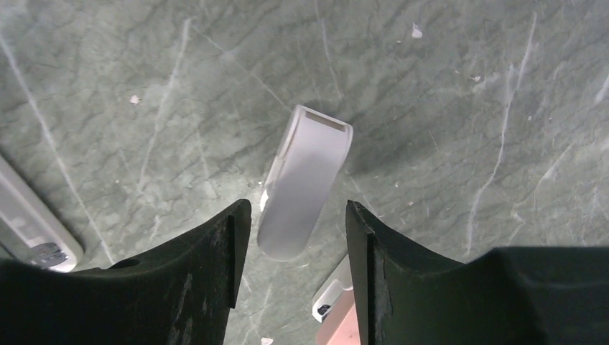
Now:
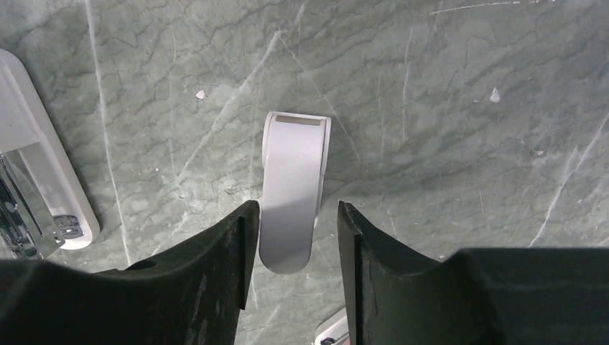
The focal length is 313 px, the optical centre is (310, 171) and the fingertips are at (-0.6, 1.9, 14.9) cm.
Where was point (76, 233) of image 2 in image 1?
[59, 258]
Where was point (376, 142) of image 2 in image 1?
[314, 106]
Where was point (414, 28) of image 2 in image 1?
out of view
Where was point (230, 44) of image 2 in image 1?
[146, 43]
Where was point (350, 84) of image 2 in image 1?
[272, 54]
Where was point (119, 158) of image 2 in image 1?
[79, 178]
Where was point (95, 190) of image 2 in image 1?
[66, 214]
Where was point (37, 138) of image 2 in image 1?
out of view
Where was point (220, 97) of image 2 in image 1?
[153, 97]
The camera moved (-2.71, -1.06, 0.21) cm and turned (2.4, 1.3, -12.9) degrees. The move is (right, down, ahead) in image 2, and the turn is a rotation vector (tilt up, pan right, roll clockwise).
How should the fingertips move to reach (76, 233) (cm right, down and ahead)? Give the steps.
Match in image 1: (59, 258)
Lens distortion: small
Corrected for the turn = (59, 258) rotated by (-2.4, -1.3, 12.9) degrees = (30, 213)
Disparity in x = 30 - 76 = -46 px
Pixels from centre = 30 - 310 = -280 px
Depth = (focal length × move right - pixels from centre × move ahead) / disparity = (313 × (-2.71) - (-280) × 0.21) / (-46) = (-848.23 - (-58.8)) / (-46) = -789.43 / (-46) = 17.2 cm
Right of the camera ≈ -13.0 cm
Down from the camera ≈ 3.5 cm
From the fingertips = (right, down, depth) - fingertips = (-13.0, 3.5, 17.2) - (-0.6, 1.9, 14.9) = (-12.4, 1.6, 2.3) cm
Between the fingers? no
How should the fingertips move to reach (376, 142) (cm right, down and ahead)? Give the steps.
Match in image 1: (314, 106)
Lens distortion: small
Corrected for the turn = (314, 106) rotated by (-2.4, -1.3, 12.9) degrees = (320, 121)
Disparity in x = 320 - 376 = -56 px
Pixels from centre = 320 - 310 = 10 px
Depth = (focal length × move right - pixels from centre × move ahead) / disparity = (313 × (-2.71) - 10 × 0.21) / (-56) = (-848.23 - 2.1) / (-56) = -850.33 / (-56) = 15.2 cm
Right of the camera = (x - centre x) × depth / focal length = (376 - 310) × 15.2 / 313 = 3.2 cm
Down from the camera = (y - centre y) × depth / focal length = (142 - 171) × 15.2 / 313 = -1.4 cm
From the fingertips = (right, down, depth) - fingertips = (3.2, -1.4, 15.2) - (-0.6, 1.9, 14.9) = (3.8, -3.3, 0.3) cm
Between the fingers? no
